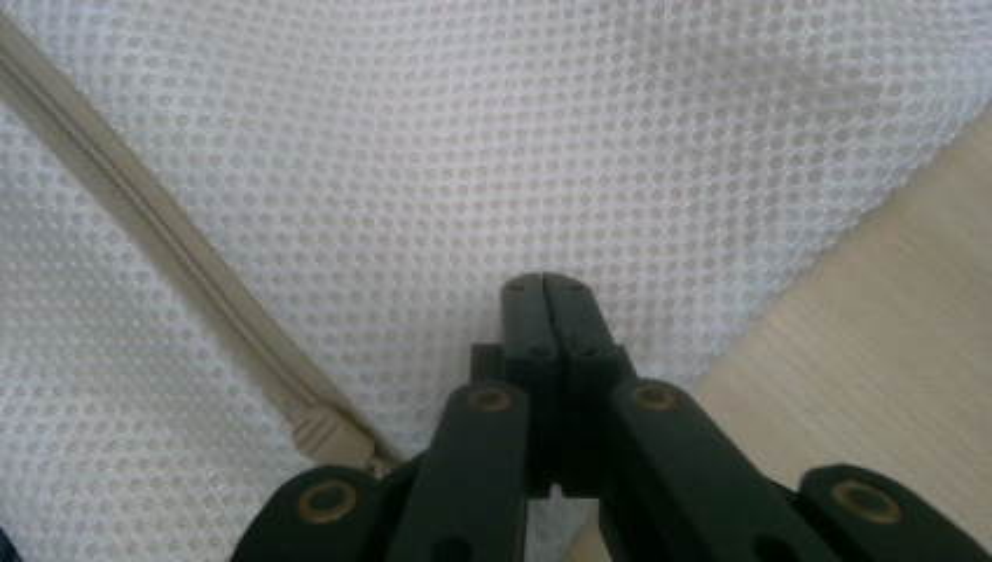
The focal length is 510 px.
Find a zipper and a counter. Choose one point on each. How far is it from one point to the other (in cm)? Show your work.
Zipper: pixel (181, 277), depth ~ 10.4 cm
Counter: pixel (887, 352), depth ~ 11.0 cm
Gap in the image plane ~ 15.1 cm
Depth gap = 11.0 - 10.4 = 0.6 cm
Total distance = sqrt(gap in the image plane**2 + depth gap**2) = sqrt(15.1**2 + 0.6**2) = 15.1 cm
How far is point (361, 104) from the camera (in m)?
0.117
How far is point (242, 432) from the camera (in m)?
0.099
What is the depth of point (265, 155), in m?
0.109
